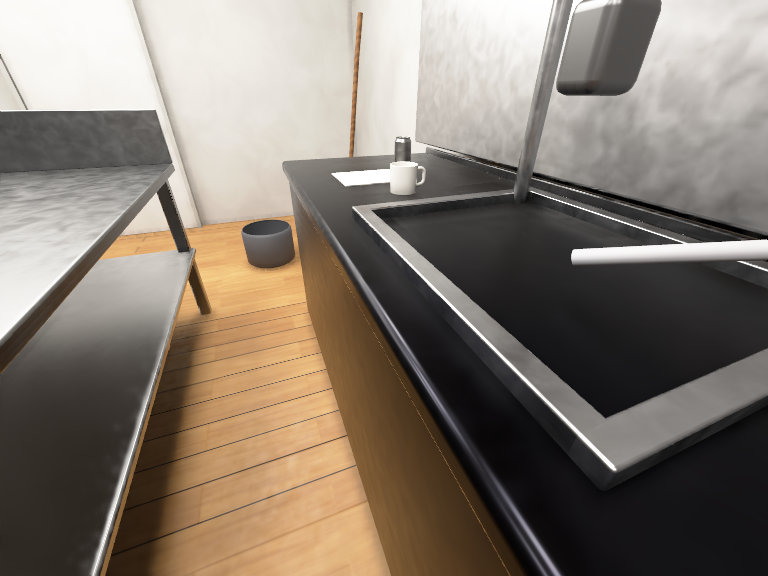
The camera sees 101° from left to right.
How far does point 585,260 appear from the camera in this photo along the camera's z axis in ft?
1.662

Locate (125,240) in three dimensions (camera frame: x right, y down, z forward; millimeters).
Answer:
(-2431, -447, 2996)

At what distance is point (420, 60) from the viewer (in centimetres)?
155.0

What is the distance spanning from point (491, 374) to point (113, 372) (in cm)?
117.3

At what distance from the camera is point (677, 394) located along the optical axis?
1.024 feet

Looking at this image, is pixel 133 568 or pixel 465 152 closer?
pixel 133 568

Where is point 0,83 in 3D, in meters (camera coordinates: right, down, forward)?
(-2.876, -1.534, 2.389)

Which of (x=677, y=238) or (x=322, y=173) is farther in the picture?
(x=322, y=173)

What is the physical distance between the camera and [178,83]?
274.7 centimetres

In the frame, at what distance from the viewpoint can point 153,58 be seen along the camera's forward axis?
2618 mm

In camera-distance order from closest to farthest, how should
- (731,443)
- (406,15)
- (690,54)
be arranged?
1. (731,443)
2. (690,54)
3. (406,15)

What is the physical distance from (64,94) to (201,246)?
57.80 inches

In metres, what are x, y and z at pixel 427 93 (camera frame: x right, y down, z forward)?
(0.211, -0.944, 1.546)

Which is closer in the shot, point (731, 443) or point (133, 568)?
point (731, 443)

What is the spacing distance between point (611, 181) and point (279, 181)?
3.229 m

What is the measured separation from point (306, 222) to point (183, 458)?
1.010 metres

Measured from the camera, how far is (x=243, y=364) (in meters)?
1.627

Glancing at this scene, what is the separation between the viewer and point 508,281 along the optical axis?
561mm

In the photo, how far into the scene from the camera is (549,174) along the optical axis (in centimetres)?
98.7

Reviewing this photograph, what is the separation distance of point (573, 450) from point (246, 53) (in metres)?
3.635

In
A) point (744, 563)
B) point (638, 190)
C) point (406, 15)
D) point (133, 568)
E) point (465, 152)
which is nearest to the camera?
point (744, 563)

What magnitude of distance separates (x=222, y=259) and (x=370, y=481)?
2310mm

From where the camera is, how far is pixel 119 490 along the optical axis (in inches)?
27.73
